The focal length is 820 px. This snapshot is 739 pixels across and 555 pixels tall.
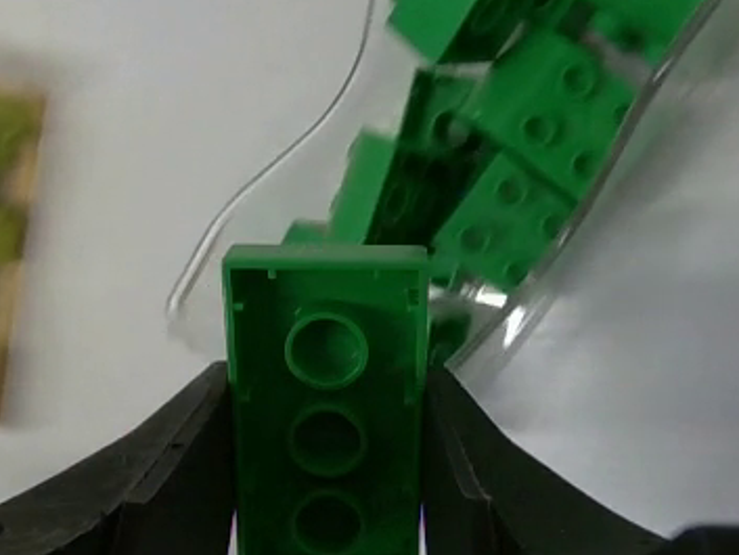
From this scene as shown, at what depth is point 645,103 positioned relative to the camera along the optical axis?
0.625 ft

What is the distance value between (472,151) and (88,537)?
17.4 centimetres

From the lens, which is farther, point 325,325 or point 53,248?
point 53,248

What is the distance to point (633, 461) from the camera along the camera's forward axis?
0.24m

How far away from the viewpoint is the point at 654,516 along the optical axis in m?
0.24

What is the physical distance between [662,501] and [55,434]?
25.1 centimetres

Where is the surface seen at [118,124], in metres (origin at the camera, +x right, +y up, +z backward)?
(-0.102, 0.062, -0.332)

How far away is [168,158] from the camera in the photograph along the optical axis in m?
0.32

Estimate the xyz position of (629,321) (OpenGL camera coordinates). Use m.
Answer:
(0.075, -0.013, -0.239)

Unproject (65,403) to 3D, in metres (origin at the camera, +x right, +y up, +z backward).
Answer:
(-0.131, -0.054, -0.352)

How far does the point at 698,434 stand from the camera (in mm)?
231

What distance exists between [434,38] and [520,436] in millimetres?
124

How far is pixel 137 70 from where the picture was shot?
12.83 inches

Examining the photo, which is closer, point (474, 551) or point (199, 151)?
point (474, 551)

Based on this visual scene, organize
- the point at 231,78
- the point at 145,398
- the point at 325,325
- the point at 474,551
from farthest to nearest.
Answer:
1. the point at 145,398
2. the point at 231,78
3. the point at 325,325
4. the point at 474,551

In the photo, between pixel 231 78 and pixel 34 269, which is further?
pixel 34 269

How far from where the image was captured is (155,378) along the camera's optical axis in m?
0.33

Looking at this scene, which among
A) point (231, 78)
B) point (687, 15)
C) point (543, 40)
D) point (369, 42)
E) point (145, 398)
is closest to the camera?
point (687, 15)

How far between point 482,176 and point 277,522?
0.383 ft

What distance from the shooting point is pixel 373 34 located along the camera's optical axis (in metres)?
0.28

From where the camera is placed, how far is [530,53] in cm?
22.0

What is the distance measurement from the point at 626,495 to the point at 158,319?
18.6 cm

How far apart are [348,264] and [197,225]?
0.20 m
